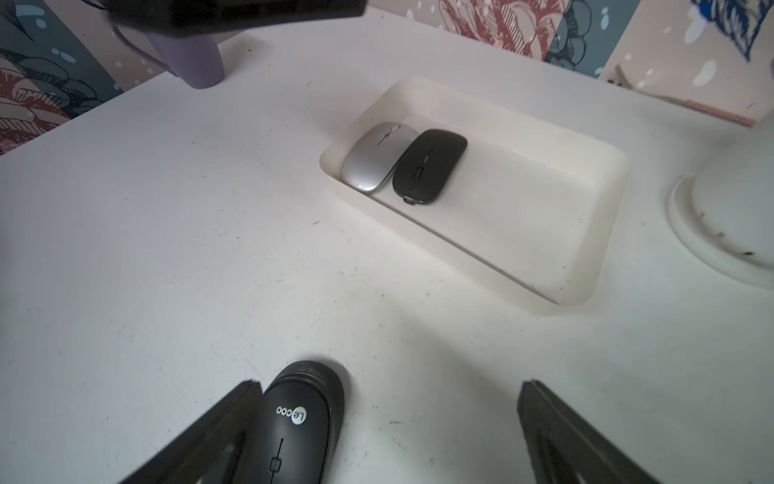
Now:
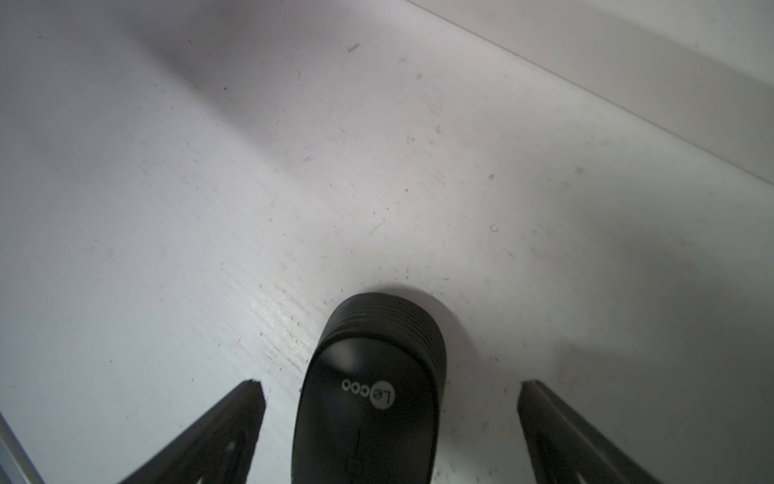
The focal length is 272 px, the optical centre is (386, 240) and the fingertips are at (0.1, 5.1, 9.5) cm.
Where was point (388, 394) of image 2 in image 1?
[302, 415]
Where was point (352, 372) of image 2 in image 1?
[284, 402]
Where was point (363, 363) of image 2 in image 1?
[290, 396]
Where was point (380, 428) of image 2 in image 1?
[294, 436]
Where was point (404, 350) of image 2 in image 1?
[315, 388]
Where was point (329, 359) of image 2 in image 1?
[272, 395]
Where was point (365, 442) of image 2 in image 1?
[285, 446]
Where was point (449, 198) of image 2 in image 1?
[358, 306]
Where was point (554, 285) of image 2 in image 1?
[412, 359]
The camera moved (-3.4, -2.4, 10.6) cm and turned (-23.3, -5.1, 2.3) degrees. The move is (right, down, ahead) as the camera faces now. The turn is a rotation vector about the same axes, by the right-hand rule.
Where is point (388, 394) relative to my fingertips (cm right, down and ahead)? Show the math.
Same point in image 1: (302, 415)
Lens distortion: small
Corrected for the turn = (302, 415) rotated by (23.3, 5.1, -2.3) degrees = (342, 286)
Shift in y = 286 - 394 = -108 px
Pixels from centre = 286 - 240 = 46 px
Depth = (focal length * move down - pixels from centre * move ahead) / shift = (272 * (-2.4) - 46 * 10.6) / (-108) = (-652.8 - 487.6) / (-108) = -1140.4 / (-108) = 10.6 cm
Right of the camera ~ 0.1 cm
Down from the camera ~ 5.6 cm
From the fingertips = (right, down, depth) - fingertips = (0.1, 5.6, 10.6) - (0.1, 5.1, 9.5) = (0.0, 0.5, 1.1) cm
Between the fingers? maybe
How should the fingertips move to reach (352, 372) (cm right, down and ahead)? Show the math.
Same point in image 1: (284, 402)
Lens distortion: small
Corrected for the turn = (284, 402) rotated by (23.3, 5.1, -2.3) degrees = (326, 276)
Shift in y = 276 - 372 = -96 px
Pixels from centre = 276 - 240 = 36 px
Depth = (focal length * move down - pixels from centre * move ahead) / shift = (272 * (-2.4) - 36 * 10.6) / (-96) = (-652.8 - 381.6) / (-96) = -1034.4 / (-96) = 10.8 cm
Right of the camera ~ -1.3 cm
Down from the camera ~ 4.9 cm
From the fingertips = (right, down, depth) - fingertips = (-1.3, 4.9, 10.8) - (0.1, 5.1, 9.5) = (-1.4, -0.2, 1.3) cm
Between the fingers? maybe
